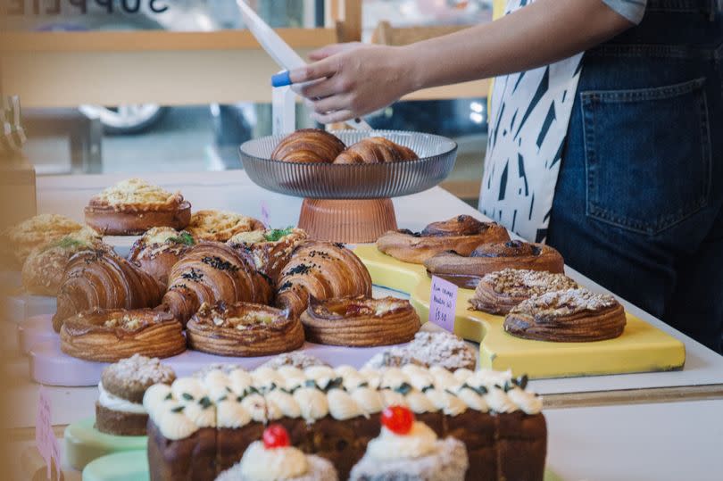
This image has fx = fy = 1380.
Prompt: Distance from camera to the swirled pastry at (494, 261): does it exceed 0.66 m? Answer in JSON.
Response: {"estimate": true}

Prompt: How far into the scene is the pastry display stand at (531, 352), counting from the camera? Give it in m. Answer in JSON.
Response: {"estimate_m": 1.21}

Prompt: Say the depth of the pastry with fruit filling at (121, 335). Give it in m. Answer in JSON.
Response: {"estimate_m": 1.16}

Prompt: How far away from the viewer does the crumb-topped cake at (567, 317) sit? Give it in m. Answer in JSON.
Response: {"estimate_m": 1.23}

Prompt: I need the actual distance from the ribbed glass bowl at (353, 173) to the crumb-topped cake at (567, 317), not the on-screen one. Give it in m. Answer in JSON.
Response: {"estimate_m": 0.43}

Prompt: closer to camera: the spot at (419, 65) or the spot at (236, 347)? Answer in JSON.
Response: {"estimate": "spot at (236, 347)"}

